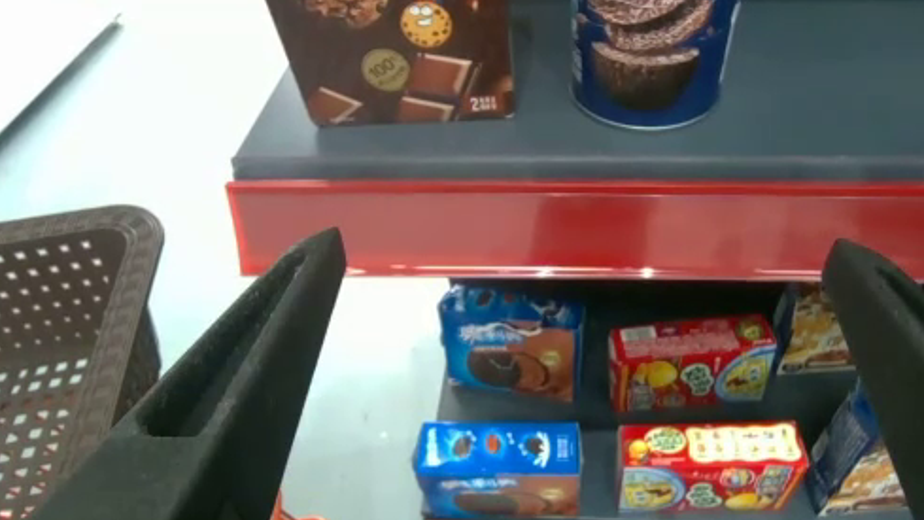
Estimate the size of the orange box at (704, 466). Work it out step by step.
Physical size ≈ 14.2 cm
Edge pixels: (618, 468), (807, 465)
Size in pixels = √((807 − 618)² + (468 − 465)²) = 189 px
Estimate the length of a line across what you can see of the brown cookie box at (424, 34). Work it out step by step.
Physical size ≈ 8.5 cm
Edge pixels: (280, 34), (509, 34)
Size in pixels = 509 − 280 = 229 px
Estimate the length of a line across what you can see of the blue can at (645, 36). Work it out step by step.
Physical size ≈ 5.6 cm
Edge pixels: (575, 36), (730, 36)
Size in pixels = 730 − 575 = 155 px
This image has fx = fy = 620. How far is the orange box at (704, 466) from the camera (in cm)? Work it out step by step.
Depth = focal length × physical size ÷ size in pixels = 620 × 14.2 ÷ 189 = 46.6 cm
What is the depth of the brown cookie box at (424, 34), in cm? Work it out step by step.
Depth = focal length × physical size ÷ size in pixels = 620 × 8.5 ÷ 229 = 23.0 cm
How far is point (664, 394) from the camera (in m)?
0.555
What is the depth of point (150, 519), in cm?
6.8
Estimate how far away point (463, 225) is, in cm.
23.9
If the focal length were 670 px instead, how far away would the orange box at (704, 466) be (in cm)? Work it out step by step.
Depth = focal length × physical size ÷ size in pixels = 670 × 14.2 ÷ 189 = 50.3 cm
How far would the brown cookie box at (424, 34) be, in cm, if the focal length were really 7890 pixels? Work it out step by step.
Depth = focal length × physical size ÷ size in pixels = 7890 × 8.5 ÷ 229 = 292.9 cm
